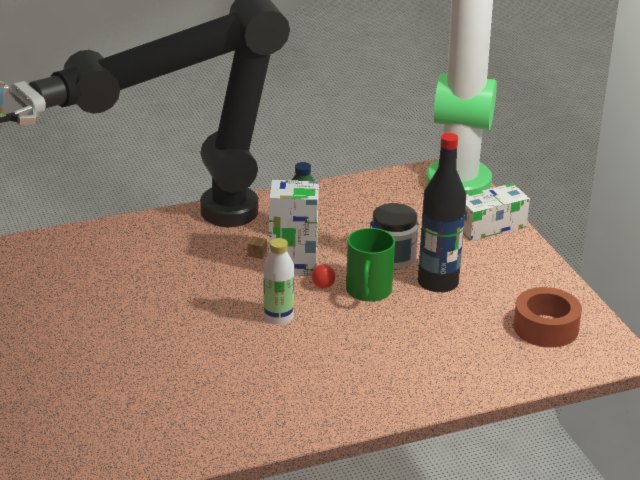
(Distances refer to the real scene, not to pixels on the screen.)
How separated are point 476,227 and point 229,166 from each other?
0.484 metres

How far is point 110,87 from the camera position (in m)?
2.714

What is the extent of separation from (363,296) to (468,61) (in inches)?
20.28

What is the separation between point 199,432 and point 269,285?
1.071 ft

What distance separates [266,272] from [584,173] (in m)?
2.413

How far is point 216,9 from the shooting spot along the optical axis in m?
5.481

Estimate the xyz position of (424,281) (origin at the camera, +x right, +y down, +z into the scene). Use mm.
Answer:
(190, 75, 2691)

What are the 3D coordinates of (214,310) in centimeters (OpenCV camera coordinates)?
(-18.7, 12.5, 262.6)

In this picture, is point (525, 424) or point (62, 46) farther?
point (62, 46)

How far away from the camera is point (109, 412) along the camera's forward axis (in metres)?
2.381

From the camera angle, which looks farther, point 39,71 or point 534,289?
point 39,71

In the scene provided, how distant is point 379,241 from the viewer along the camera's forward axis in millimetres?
2684

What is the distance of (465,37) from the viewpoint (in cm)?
276.7

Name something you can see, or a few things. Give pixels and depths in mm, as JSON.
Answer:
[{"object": "bottle", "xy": [442, 223], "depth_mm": 2610}, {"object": "ball", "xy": [323, 276], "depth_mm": 2664}]

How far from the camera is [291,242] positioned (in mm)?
2686

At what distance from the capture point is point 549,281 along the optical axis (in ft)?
8.951

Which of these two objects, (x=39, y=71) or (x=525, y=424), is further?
(x=39, y=71)

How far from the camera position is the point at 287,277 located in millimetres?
2547
